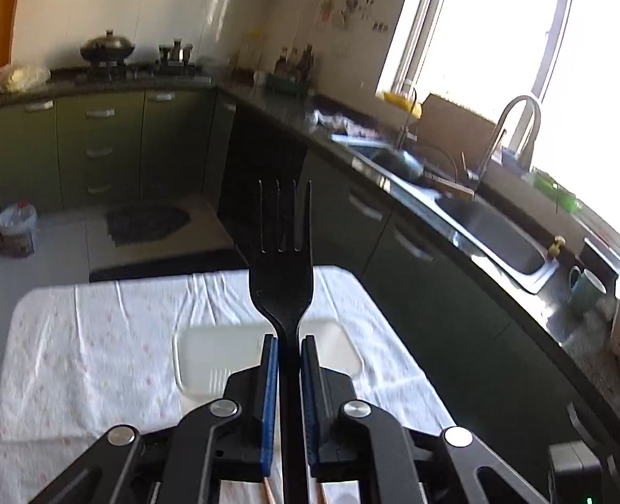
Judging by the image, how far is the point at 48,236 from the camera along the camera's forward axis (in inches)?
54.98

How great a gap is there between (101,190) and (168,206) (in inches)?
17.90

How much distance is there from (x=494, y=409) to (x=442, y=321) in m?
0.262

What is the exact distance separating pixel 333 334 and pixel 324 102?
5.195 feet

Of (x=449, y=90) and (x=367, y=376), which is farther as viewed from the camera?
(x=449, y=90)

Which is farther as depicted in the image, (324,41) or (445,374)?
(324,41)

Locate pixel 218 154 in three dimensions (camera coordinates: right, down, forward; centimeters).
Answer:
(-49.8, -54.0, 170.5)

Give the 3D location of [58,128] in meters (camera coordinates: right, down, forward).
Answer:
(-1.245, -0.641, 1.195)

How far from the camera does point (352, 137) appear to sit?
1184mm

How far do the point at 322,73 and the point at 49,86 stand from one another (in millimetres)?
1527

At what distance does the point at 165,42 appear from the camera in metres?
1.681

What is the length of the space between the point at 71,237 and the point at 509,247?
204.2 cm

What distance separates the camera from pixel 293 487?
82 millimetres

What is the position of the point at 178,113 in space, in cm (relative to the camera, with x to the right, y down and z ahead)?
(-69.9, -76.2, 156.5)

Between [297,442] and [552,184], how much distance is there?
1.232 metres

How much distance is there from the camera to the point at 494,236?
3.227ft

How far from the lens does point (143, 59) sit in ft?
5.455

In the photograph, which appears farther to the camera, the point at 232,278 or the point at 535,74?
the point at 535,74

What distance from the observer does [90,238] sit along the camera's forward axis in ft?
4.934

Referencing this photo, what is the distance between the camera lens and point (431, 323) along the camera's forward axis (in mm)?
765

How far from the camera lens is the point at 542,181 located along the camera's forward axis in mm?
942

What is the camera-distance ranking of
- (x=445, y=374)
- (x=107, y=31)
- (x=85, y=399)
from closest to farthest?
(x=85, y=399) < (x=445, y=374) < (x=107, y=31)

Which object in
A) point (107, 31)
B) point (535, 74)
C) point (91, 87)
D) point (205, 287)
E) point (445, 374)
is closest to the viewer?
point (205, 287)
